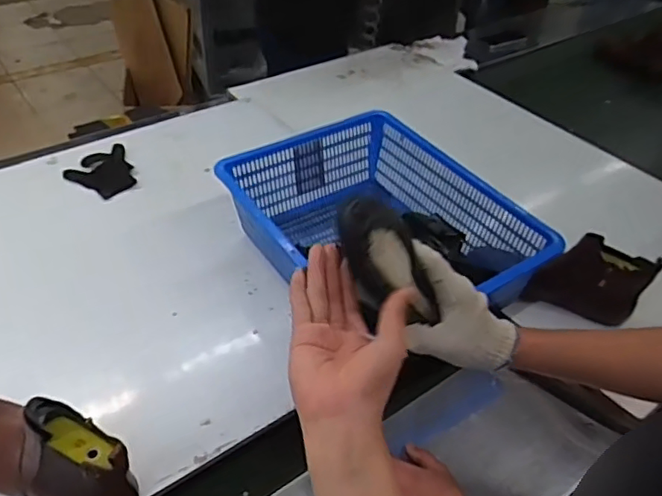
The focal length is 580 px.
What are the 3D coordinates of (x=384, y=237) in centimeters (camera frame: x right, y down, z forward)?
(4.8, -0.9, 52.4)

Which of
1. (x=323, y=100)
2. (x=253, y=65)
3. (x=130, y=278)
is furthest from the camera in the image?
(x=253, y=65)

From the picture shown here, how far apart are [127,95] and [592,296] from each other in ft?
7.60

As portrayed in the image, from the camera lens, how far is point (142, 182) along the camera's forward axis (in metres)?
1.14

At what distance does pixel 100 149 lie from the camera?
121.7 centimetres

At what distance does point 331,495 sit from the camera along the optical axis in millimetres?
428

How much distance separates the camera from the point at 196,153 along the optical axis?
1.23 meters

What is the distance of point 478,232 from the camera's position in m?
0.98

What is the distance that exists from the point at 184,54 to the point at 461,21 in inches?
44.27

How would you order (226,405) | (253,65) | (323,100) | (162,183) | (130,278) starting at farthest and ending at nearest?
(253,65), (323,100), (162,183), (130,278), (226,405)

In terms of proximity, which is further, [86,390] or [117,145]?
[117,145]

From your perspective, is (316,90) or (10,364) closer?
(10,364)

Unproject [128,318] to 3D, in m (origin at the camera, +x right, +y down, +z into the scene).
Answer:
(-0.318, 0.111, 0.912)

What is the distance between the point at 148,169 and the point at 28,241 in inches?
10.28

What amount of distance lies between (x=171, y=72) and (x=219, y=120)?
1.26 metres

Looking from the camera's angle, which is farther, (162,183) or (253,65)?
(253,65)

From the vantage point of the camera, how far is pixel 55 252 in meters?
1.03

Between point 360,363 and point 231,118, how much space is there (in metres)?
1.02

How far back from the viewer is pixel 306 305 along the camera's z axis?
1.699 feet

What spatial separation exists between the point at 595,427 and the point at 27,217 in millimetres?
1045

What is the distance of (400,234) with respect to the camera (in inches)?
21.64

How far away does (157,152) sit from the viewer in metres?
1.22

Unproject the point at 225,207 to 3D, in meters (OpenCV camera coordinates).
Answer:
(-0.192, -0.074, 1.056)
